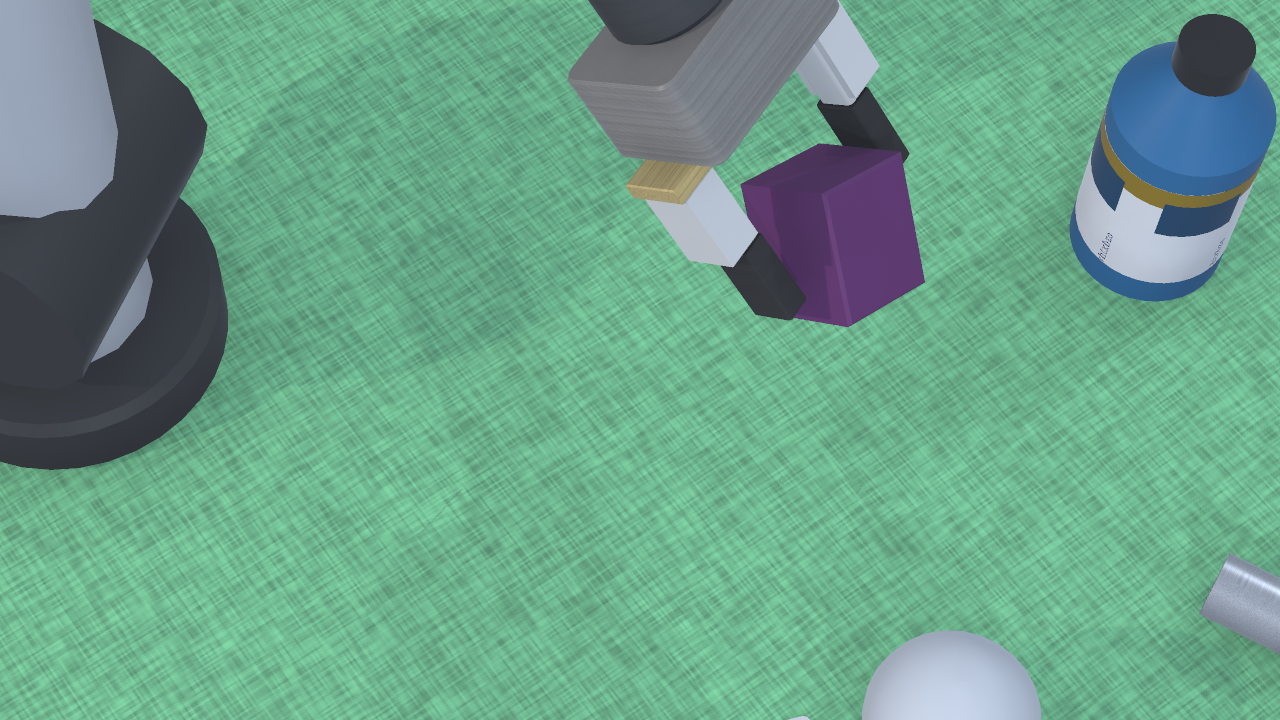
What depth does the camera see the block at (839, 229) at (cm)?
It's about 79.7 cm away.

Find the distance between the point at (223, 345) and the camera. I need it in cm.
Roughly 107.2 cm from the viewpoint.

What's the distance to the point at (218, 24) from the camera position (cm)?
I'd estimate 116.2 cm.

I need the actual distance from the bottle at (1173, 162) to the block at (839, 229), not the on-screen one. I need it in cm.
It comes to 27.3 cm.

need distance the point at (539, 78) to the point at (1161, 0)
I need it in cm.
28.6 cm or so.

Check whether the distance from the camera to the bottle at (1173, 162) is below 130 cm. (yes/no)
Yes.

